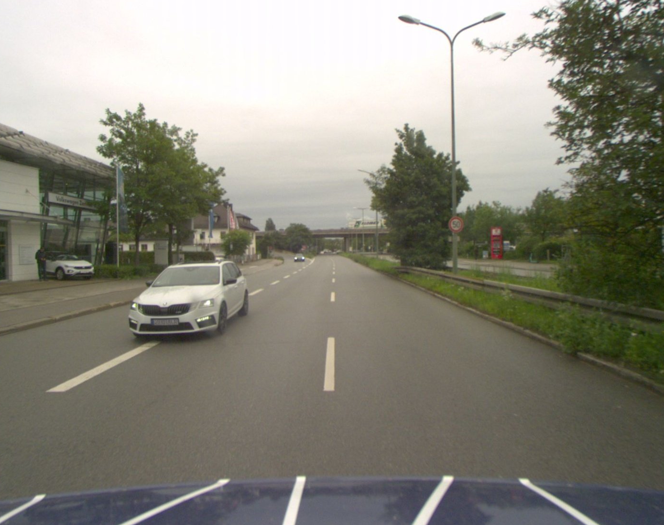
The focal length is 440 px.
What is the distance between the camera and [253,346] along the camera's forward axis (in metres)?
7.86

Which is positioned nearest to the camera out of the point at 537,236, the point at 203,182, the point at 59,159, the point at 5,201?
the point at 5,201

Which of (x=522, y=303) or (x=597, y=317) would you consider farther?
(x=522, y=303)

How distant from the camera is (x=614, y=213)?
201 inches

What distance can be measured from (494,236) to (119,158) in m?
49.5

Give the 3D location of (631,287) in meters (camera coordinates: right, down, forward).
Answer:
(4.21, 0.35, 6.49)

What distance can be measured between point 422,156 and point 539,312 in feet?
52.0

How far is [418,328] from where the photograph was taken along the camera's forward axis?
929 cm

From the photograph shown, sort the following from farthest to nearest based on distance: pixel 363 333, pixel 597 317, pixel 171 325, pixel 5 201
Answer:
1. pixel 5 201
2. pixel 363 333
3. pixel 171 325
4. pixel 597 317

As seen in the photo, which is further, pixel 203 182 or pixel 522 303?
pixel 203 182

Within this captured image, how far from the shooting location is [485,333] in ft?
28.6

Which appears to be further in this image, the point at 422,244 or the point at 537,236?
the point at 537,236

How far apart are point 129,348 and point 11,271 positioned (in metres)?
18.0

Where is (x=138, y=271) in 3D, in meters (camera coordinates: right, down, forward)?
(-12.72, 0.62, 27.62)

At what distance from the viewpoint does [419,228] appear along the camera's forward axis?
21.3 metres

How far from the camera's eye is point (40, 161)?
76.3ft

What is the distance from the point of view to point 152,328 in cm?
767

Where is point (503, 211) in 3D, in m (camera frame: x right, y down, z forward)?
(23.05, -6.97, 61.08)

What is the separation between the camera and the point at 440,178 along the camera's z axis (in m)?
22.6

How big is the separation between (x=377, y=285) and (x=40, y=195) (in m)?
18.7

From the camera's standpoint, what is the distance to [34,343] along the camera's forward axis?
28.9ft

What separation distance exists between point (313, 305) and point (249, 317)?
261 centimetres

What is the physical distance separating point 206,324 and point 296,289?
11.9 metres
